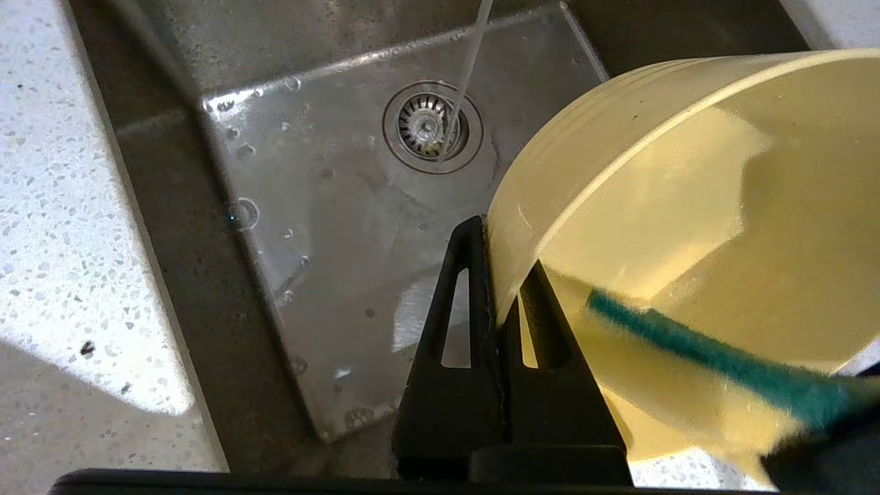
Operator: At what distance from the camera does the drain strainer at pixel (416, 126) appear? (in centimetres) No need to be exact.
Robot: 53 cm, roughly.
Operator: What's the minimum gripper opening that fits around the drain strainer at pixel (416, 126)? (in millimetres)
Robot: My estimate is 118 mm.
